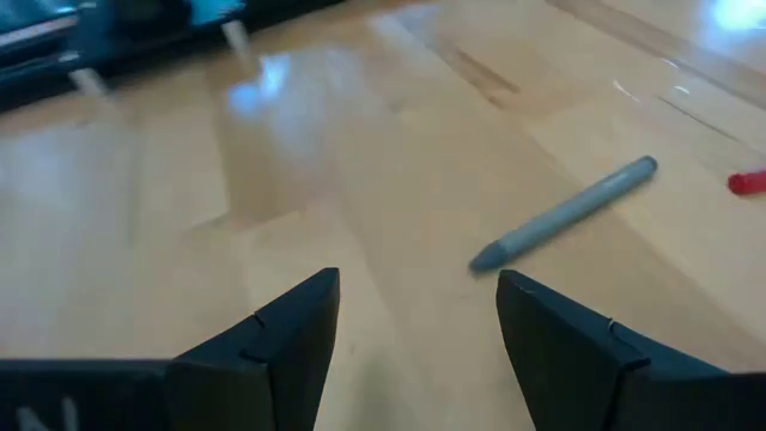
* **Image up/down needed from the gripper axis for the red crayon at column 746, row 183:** Up.
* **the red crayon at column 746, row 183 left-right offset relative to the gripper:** Right 4.9 inches.
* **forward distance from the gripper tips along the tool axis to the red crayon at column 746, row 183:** 1.7 inches.
